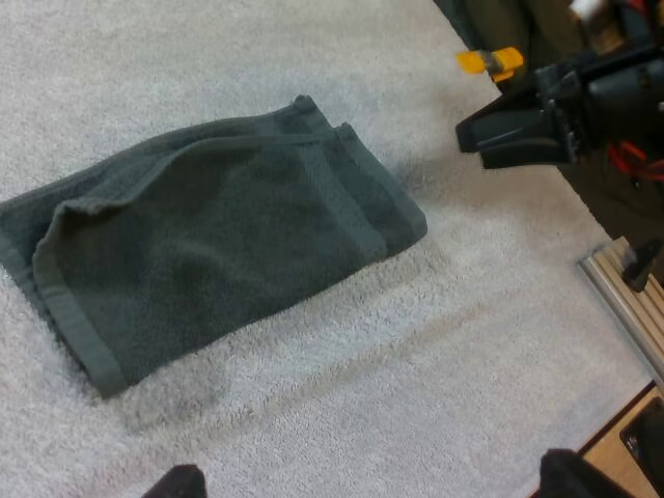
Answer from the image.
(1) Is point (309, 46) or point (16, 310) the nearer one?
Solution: point (16, 310)
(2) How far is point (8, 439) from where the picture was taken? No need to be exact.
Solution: 279 millimetres
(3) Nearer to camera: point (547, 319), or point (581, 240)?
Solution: point (547, 319)
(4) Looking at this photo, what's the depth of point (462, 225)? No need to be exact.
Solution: 511 millimetres
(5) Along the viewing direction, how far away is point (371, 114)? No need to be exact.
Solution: 519 millimetres
